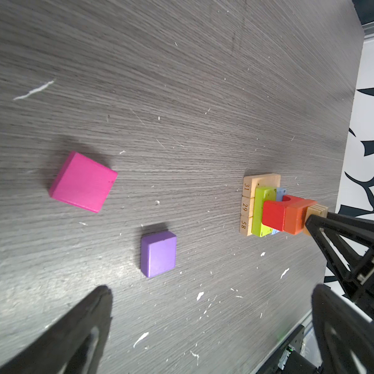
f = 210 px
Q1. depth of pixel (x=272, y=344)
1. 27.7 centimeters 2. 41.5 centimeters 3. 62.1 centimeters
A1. 2

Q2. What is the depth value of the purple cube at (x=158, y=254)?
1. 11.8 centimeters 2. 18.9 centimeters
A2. 2

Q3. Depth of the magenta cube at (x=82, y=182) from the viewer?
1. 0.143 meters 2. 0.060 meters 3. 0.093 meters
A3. 1

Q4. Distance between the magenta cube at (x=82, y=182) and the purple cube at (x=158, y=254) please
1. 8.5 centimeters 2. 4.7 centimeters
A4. 1

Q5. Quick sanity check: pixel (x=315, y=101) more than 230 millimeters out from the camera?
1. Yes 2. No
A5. 1

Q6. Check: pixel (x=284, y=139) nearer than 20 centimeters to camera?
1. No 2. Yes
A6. 1

